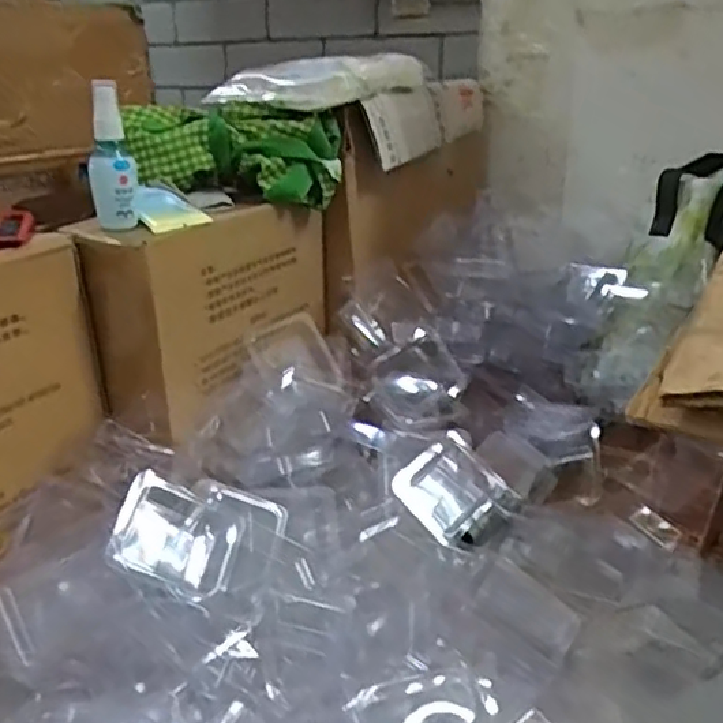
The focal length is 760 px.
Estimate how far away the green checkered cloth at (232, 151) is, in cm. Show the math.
Edge pixels: (125, 139), (340, 163)
True size ≈ 22.0 cm
Size in pixels = √((340 − 125)² + (163 − 139)²) = 216 px
Depth = focal length × true size / size in pixels = 760 × 22.0 / 216 = 77.4 cm
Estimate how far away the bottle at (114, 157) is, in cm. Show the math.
Edge pixels: (113, 81), (112, 230)
True size ≈ 12.7 cm
Size in pixels = √((113 − 112)² + (230 − 81)²) = 149 px
Depth = focal length × true size / size in pixels = 760 × 12.7 / 149 = 64.8 cm
